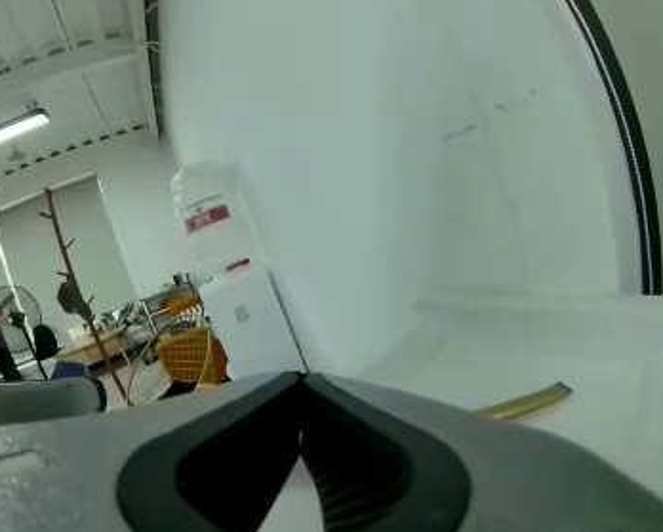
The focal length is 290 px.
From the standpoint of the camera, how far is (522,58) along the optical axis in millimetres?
198

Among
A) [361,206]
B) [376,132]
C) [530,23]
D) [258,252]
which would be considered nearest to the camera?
[530,23]

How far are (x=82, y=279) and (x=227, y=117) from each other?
369.1 cm

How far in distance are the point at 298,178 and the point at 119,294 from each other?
383.8 centimetres

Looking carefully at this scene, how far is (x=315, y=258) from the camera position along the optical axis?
74.9 centimetres

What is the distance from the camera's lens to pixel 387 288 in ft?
1.754

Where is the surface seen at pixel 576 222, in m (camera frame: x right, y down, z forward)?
(0.232, -0.036, 0.228)

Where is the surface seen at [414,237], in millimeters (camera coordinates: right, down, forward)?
(125, -42, 424)

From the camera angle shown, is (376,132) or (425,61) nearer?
(425,61)

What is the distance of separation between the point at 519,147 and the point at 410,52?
170 millimetres

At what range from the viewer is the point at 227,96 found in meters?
0.819

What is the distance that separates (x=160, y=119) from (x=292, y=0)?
3342 mm

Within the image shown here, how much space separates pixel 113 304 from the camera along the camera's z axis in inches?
127.96

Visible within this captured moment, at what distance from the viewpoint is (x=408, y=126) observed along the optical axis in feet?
1.129

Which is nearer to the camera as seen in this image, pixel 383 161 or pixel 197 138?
pixel 383 161

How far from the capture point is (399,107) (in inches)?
13.45

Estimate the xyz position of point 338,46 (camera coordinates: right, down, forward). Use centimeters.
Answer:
(1.5, -33.5, 37.0)

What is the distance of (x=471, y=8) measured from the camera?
0.205 meters

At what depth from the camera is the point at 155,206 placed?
3274 millimetres

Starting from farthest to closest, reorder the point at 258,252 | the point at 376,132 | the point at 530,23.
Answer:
the point at 258,252, the point at 376,132, the point at 530,23

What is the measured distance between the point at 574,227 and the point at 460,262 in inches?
6.09

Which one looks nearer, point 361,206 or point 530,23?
point 530,23

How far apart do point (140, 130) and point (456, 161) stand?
416.7 centimetres
